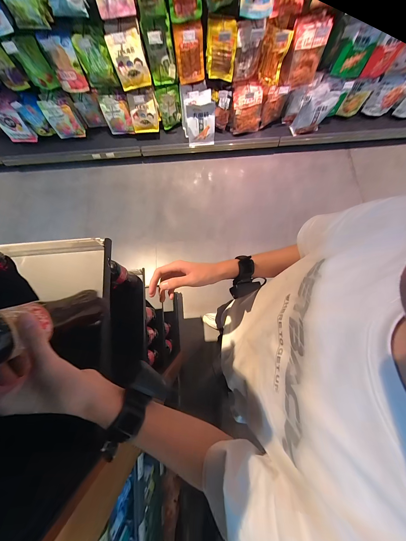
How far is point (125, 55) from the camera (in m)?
1.276
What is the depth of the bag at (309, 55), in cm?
125.2
